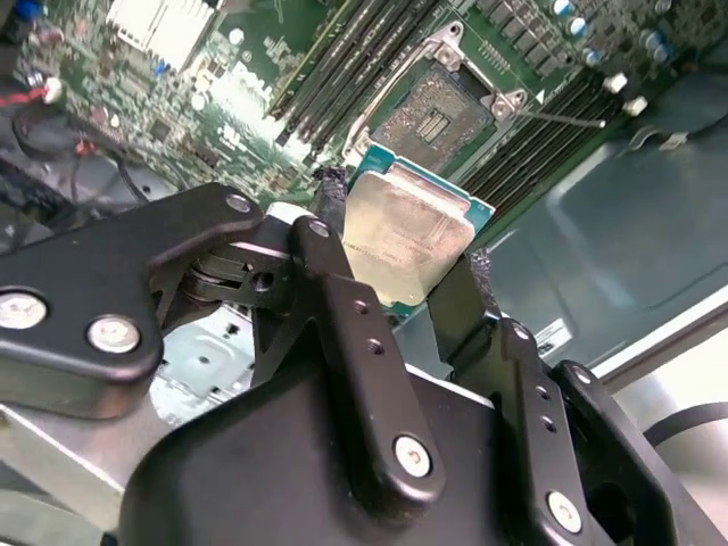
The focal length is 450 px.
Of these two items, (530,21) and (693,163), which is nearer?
(693,163)

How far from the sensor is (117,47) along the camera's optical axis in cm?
26.0

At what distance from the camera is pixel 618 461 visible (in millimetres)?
93

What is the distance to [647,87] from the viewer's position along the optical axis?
0.27 m

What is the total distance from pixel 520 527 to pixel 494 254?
0.27 m

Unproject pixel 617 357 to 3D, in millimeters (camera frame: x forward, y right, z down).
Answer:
(186, 106, 36)

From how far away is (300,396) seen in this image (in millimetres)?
70

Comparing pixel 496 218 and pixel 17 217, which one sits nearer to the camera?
pixel 17 217

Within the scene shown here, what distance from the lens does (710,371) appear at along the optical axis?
1.088ft

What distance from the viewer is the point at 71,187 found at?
298mm

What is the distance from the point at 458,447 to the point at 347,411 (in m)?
0.02

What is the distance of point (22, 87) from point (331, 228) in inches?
10.72

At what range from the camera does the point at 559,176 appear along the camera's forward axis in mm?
297

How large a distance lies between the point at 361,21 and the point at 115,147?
0.17 metres

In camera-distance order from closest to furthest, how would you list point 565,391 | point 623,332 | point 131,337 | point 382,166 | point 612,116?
point 131,337, point 565,391, point 382,166, point 623,332, point 612,116

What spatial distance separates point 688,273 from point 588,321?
0.154 ft

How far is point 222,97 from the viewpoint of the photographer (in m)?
0.28

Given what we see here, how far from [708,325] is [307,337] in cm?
16.9

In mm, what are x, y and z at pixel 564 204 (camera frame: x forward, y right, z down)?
(290, 131, -43)

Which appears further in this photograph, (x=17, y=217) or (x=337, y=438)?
(x=17, y=217)

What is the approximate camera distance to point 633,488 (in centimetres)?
8.8

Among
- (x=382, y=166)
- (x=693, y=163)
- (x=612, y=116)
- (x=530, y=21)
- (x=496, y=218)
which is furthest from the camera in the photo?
(x=496, y=218)

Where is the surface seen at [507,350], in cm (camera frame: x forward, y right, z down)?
(10.9, 3.5, 1.9)
